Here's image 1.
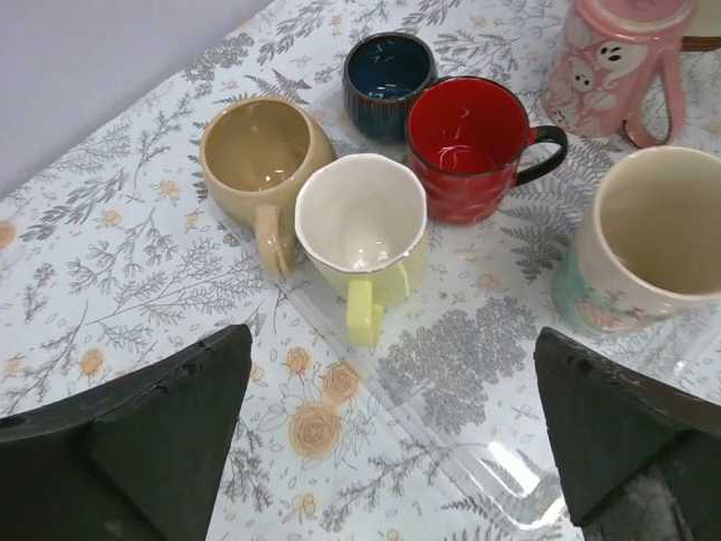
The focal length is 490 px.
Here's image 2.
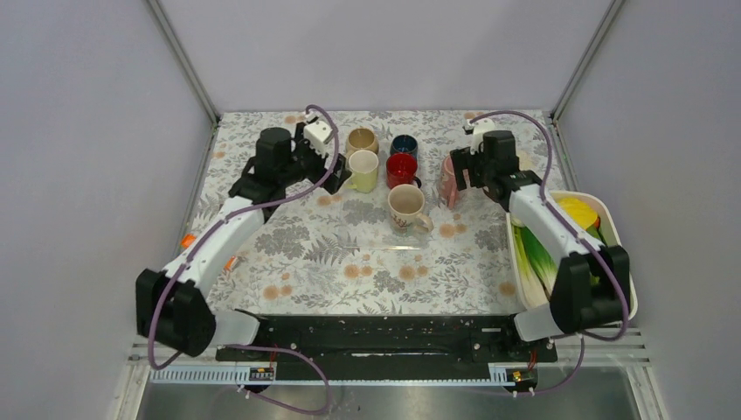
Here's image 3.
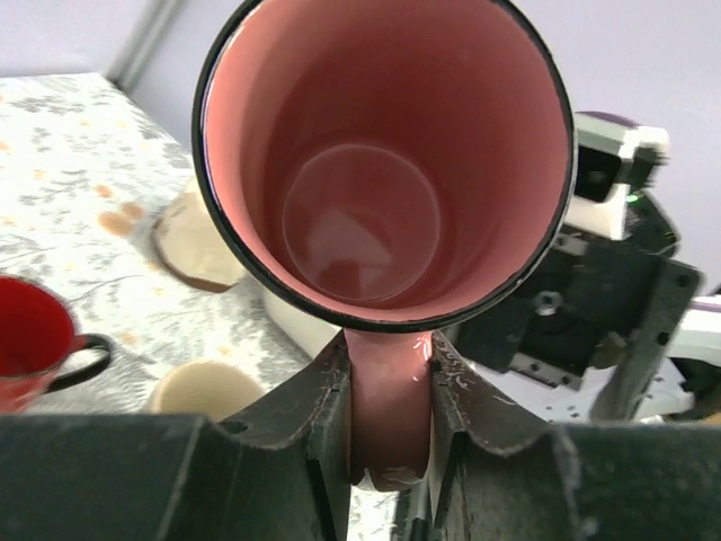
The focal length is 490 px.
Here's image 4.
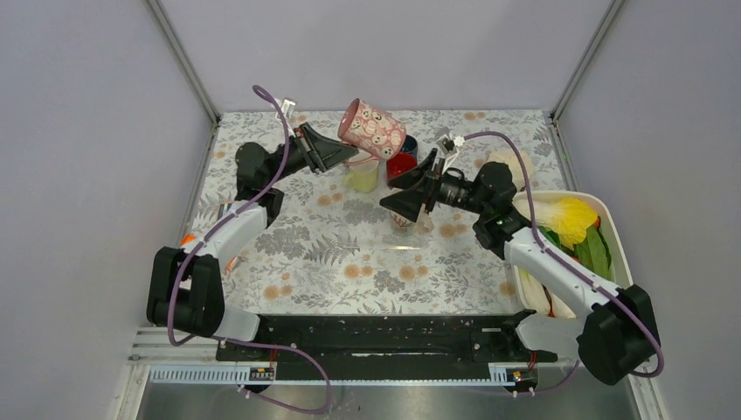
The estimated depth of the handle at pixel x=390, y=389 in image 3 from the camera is 12 centimetres.
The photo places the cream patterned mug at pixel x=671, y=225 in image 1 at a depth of 29 centimetres.
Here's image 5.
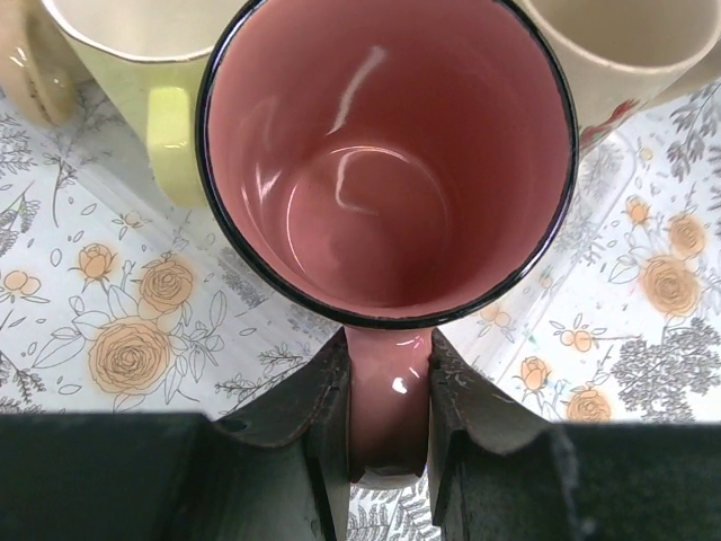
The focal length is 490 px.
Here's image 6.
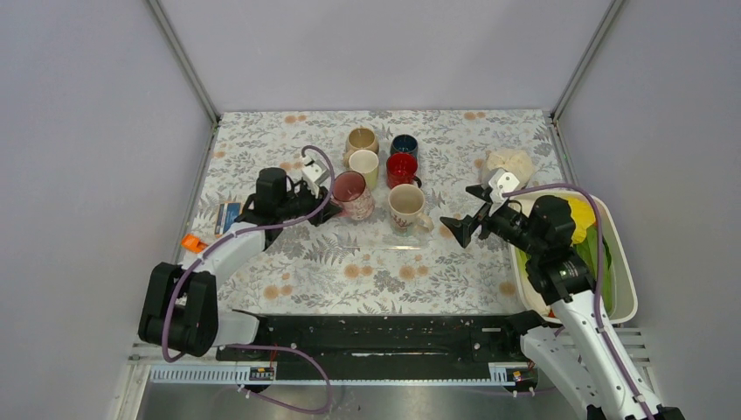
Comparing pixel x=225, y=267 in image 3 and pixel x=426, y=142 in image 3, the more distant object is pixel x=225, y=267 in image 3.
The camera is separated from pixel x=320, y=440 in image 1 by 37 centimetres.
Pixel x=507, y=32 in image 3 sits 12 centimetres from the camera.
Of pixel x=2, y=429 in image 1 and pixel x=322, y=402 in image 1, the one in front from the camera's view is pixel x=2, y=429 in image 1.
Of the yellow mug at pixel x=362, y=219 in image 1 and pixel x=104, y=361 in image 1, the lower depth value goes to the yellow mug at pixel x=362, y=219 in image 1.
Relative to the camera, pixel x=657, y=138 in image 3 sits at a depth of 26 centimetres.
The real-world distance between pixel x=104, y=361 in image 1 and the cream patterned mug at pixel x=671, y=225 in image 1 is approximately 44 centimetres.
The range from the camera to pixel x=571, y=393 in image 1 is 11 centimetres.
